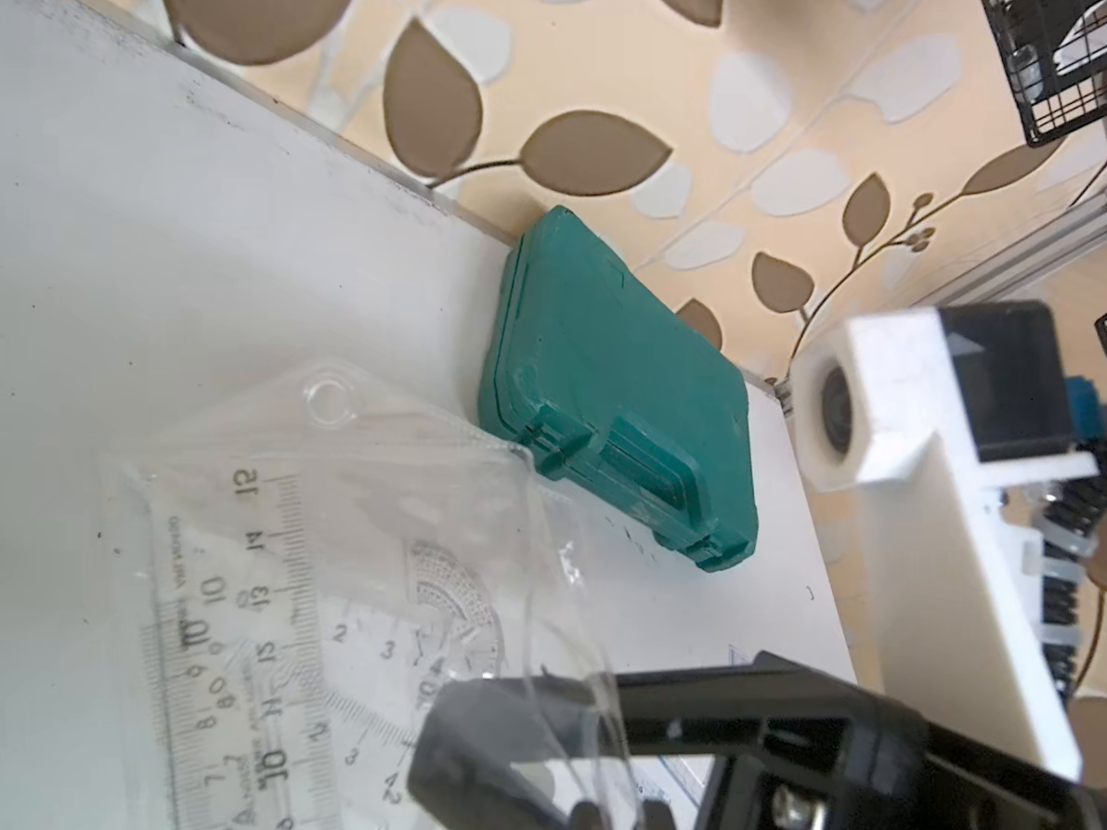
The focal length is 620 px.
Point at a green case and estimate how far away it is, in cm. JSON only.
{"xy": [615, 393], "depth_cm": 42.4}
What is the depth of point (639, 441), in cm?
44.0
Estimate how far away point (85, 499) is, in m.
0.241
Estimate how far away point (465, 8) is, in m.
0.377
